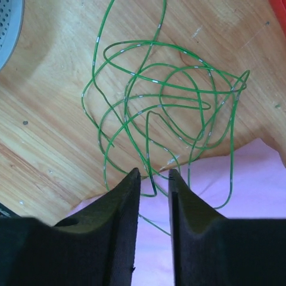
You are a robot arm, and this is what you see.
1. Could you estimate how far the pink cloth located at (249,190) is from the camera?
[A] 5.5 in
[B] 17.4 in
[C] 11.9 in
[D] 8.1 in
D
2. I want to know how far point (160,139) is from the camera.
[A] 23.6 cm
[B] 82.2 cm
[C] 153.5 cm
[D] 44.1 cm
A
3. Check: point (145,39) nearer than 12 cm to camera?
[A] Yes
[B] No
B
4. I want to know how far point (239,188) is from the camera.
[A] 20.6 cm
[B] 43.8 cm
A
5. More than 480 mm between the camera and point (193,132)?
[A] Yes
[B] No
B
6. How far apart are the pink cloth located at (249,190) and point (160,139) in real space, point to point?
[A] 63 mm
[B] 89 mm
B
